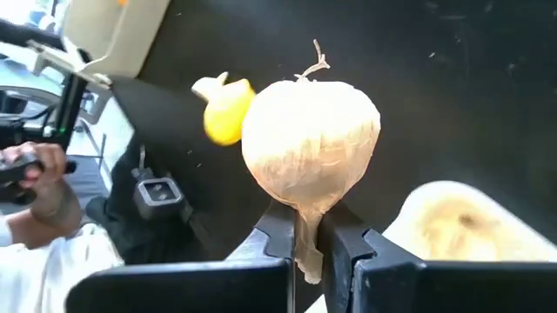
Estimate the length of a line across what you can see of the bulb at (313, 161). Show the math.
Physical size ~ 4.3 cm
Edges: (242, 132), (358, 180)
Size in the image = sqrt((358 - 242)**2 + (180 - 132)**2) = 126 px
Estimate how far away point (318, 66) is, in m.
0.266
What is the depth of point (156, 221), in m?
0.383
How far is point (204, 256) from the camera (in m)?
0.372
